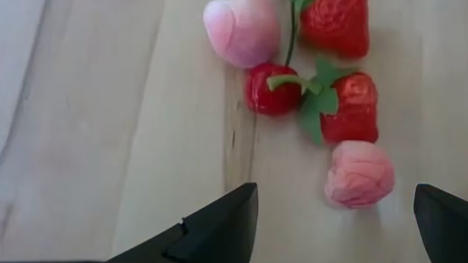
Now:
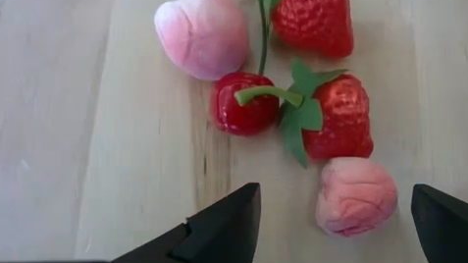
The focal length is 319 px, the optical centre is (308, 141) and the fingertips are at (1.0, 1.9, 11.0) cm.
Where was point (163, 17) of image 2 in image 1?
[212, 12]
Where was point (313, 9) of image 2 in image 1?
[337, 14]
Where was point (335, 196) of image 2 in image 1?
[343, 171]
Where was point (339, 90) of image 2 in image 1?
[354, 84]
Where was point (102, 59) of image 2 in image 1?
[153, 43]
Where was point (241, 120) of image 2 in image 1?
[270, 101]
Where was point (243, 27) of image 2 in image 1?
[277, 25]
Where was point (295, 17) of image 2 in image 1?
[322, 20]
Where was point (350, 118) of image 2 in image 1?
[361, 107]
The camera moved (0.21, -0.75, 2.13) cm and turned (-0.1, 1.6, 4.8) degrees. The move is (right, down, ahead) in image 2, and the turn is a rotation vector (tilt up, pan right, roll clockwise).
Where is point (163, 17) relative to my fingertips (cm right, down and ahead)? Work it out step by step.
In image 1: (212, 12)
Lens distortion: small
With the camera's turn undone = (212, 12) rotated by (0.1, -1.6, -4.8) degrees = (192, 19)
Disparity in x = 192 - 163 = 29 px
Pixels from centre = 192 - 308 = -116 px
Depth = (focal length * move right - pixels from centre * move ahead) / disparity = (319 * 0.21 - (-116) * 2.13) / 29 = (66.99 - (-247.08)) / 29 = 314.07 / 29 = 10.8 cm
Right of the camera = (x - centre x) * depth / focal length = (163 - 308) * 10.8 / 319 = -4.9 cm
Down from the camera = (y - centre y) * depth / focal length = (17 - 141) * 10.8 / 319 = -4.2 cm
From the fingertips = (right, down, depth) - fingertips = (-4.9, -4.2, 10.8) - (1.0, 1.9, 11.0) = (-5.9, -6.1, -0.2) cm
Is that point where the fingertips would close? no
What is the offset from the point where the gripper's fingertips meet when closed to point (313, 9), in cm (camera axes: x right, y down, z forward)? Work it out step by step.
In image 1: (337, 14)
Lens distortion: small
With the camera's turn undone = (337, 14) rotated by (0.1, -1.6, -4.8) degrees = (317, 12)
Disparity in x = 317 - 313 = 4 px, too small to triangulate
Depth by eye ≈ 11.2 cm
Right of the camera = (x - centre x) * depth / focal length = (313 - 308) * 11.2 / 319 = 0.2 cm
Down from the camera = (y - centre y) * depth / focal length = (9 - 141) * 11.2 / 319 = -4.6 cm
From the fingertips = (right, down, depth) - fingertips = (0.2, -4.6, 11.2) - (1.0, 1.9, 11.0) = (-0.8, -6.5, 0.2) cm
Is that point where the fingertips would close? no
